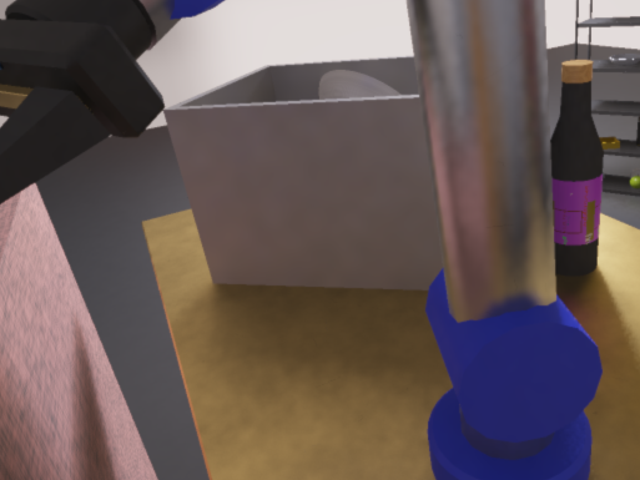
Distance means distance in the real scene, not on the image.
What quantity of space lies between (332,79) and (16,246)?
400 mm

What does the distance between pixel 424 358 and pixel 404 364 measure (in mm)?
20

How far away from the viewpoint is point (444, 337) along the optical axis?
0.35 m

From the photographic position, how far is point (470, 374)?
312 millimetres

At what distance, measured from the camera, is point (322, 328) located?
605mm

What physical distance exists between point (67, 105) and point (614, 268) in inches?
21.97

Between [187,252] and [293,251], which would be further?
[187,252]

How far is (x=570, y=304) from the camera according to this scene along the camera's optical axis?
558 millimetres

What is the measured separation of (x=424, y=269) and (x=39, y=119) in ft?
1.39

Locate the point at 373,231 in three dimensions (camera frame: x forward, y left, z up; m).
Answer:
(0.623, -0.061, 0.009)

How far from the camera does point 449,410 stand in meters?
0.41

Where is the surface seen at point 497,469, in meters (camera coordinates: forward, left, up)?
(0.359, -0.117, -0.151)

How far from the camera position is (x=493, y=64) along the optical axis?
25.3 cm

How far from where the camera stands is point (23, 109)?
303 millimetres

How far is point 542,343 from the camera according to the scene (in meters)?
0.30
